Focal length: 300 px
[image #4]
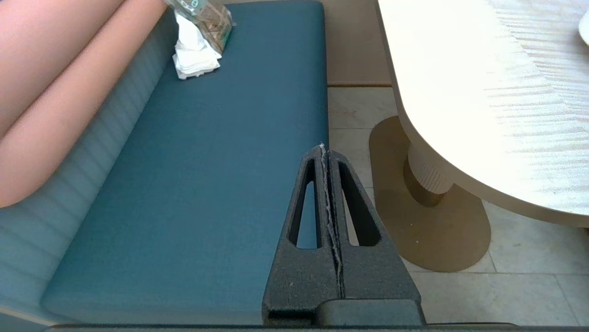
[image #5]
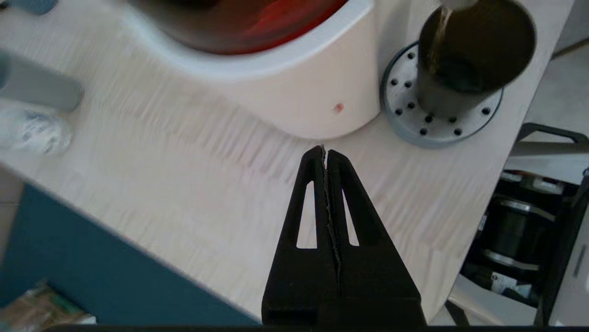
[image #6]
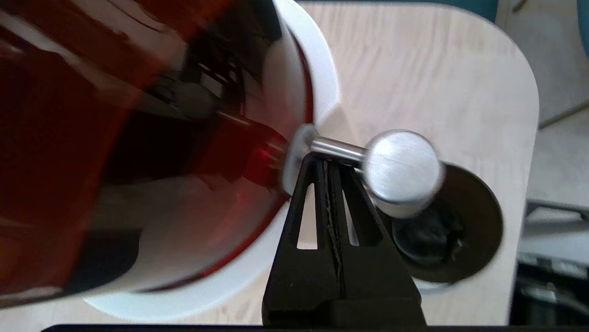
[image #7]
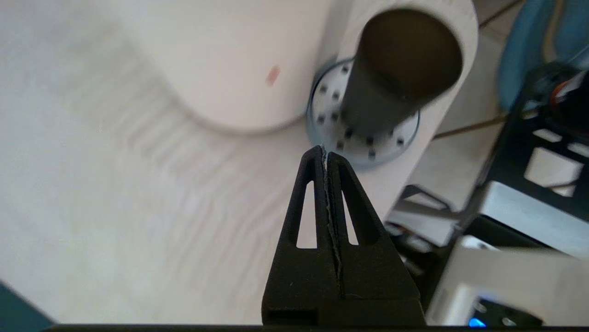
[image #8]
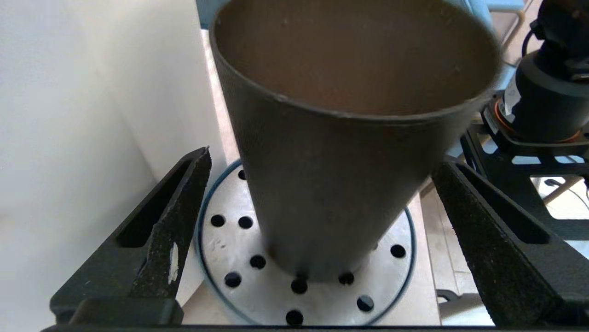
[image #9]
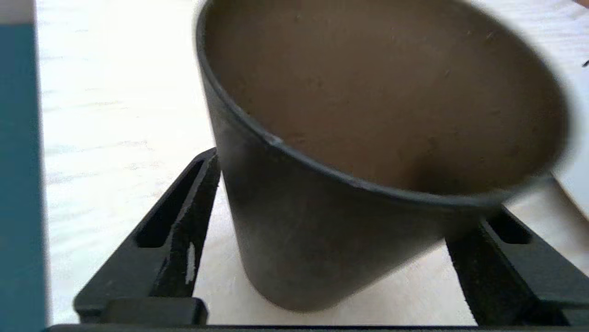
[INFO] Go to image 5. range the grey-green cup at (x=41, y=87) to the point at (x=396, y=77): 546 mm
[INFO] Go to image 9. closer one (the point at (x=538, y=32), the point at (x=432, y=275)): the point at (x=432, y=275)
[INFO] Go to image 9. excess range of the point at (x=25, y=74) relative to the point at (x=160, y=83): 385 mm
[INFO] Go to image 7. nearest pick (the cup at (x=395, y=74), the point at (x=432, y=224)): the cup at (x=395, y=74)
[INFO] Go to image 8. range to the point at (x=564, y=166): 335 mm
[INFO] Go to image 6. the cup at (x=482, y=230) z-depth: 188 mm
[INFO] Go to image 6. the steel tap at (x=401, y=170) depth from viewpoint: 106 mm
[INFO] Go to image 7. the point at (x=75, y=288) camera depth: 313 mm
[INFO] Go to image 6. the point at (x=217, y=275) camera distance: 149 mm
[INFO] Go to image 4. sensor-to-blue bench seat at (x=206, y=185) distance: 653 mm
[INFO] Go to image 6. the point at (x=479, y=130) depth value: 358 mm
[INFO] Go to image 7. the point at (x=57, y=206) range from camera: 330 mm
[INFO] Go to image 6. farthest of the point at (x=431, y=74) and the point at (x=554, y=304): the point at (x=554, y=304)
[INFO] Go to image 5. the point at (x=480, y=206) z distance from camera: 349 mm
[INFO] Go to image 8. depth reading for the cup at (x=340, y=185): 78 mm
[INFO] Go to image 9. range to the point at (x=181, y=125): 188 mm
